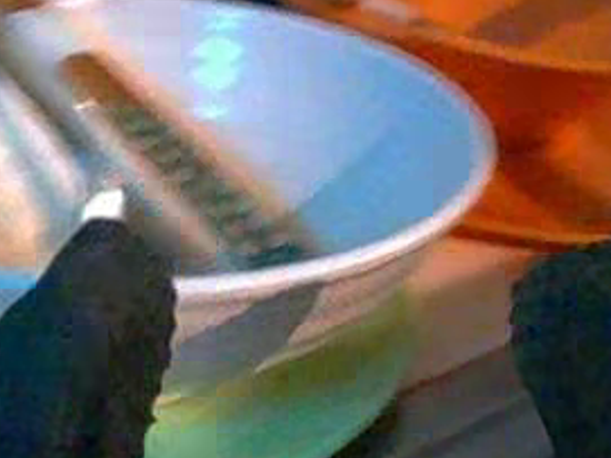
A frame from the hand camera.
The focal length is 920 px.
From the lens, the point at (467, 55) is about 29.3 cm away.
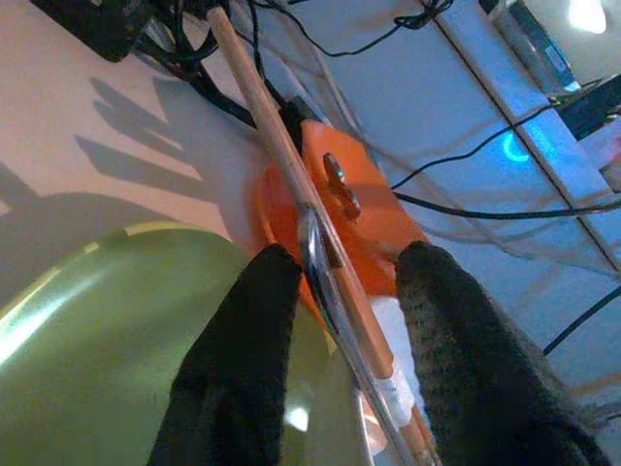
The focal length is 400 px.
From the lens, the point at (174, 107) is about 27.7 cm away.
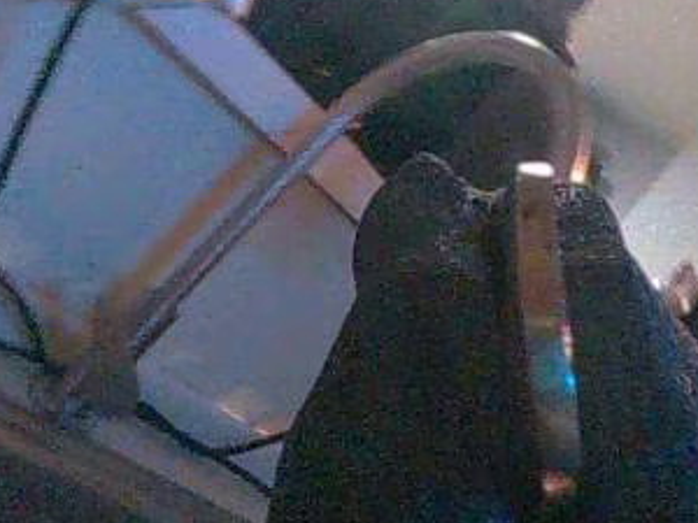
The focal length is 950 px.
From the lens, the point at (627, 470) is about 6.3 cm away.
